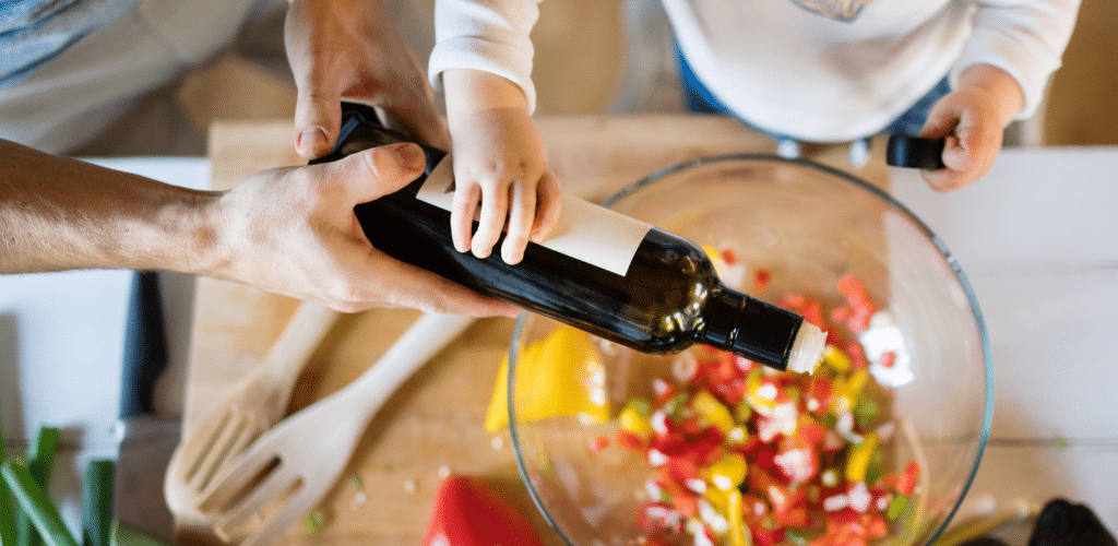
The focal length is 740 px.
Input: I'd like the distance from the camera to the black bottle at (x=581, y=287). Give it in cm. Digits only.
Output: 40.4
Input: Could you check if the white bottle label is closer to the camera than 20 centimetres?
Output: No.
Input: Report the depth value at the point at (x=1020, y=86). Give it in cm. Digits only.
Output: 55.4
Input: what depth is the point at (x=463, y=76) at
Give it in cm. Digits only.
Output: 47.6
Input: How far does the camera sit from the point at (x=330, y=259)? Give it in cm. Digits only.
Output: 42.1
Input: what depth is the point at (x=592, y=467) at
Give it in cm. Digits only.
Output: 59.3
